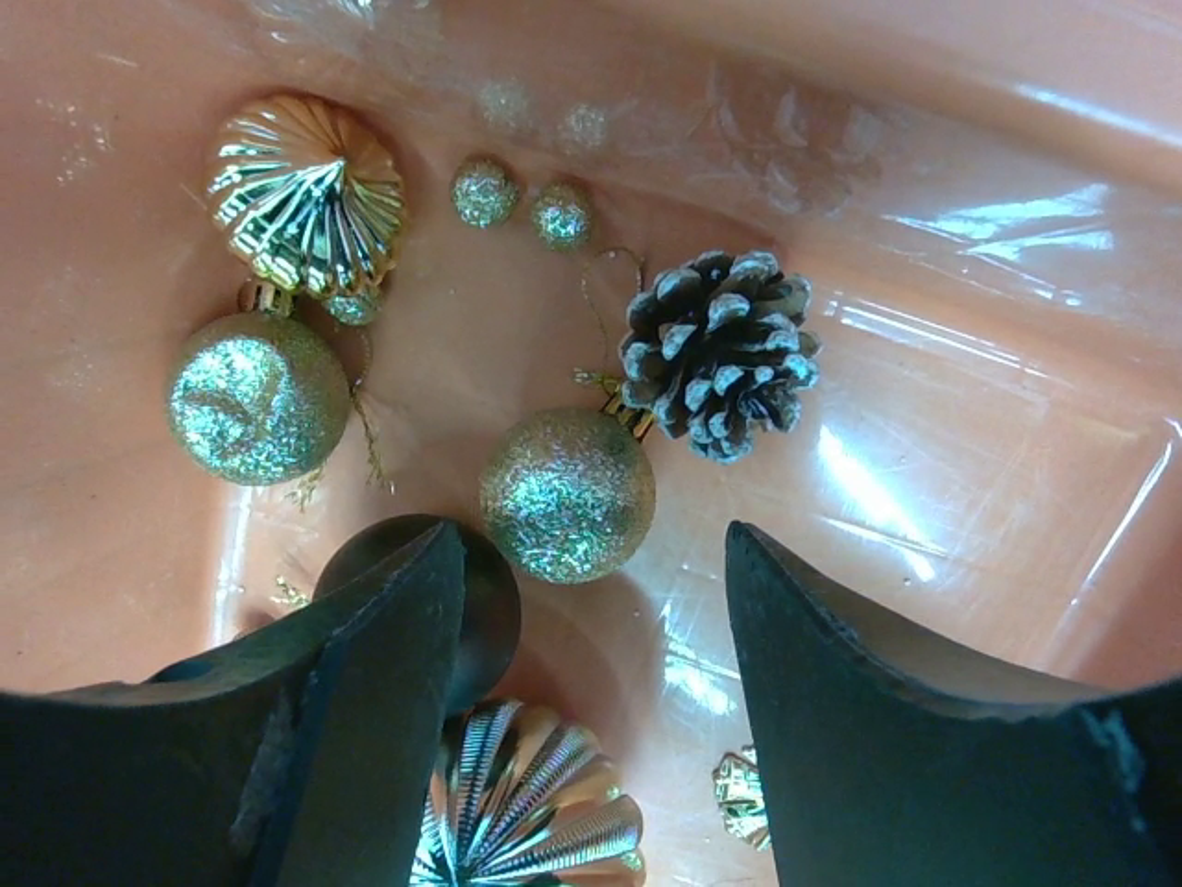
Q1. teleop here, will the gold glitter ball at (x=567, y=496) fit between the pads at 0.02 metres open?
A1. no

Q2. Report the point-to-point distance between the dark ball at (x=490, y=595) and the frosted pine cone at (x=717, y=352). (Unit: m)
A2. 0.071 metres

